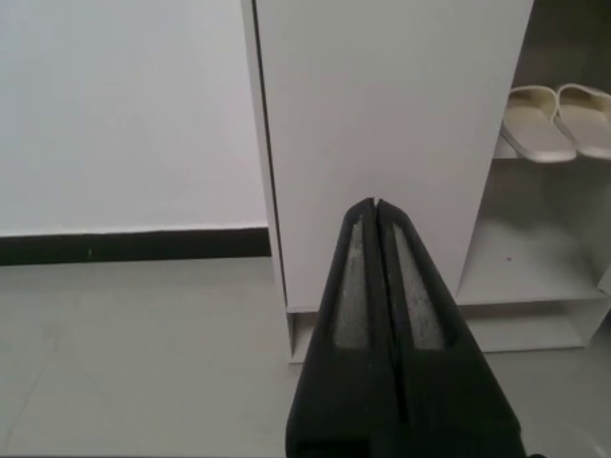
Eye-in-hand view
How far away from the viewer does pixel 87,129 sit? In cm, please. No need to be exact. about 85 cm
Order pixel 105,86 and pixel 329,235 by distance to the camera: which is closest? pixel 329,235
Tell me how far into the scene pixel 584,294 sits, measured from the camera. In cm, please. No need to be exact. about 71 cm
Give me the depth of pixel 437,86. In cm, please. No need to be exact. about 47 cm
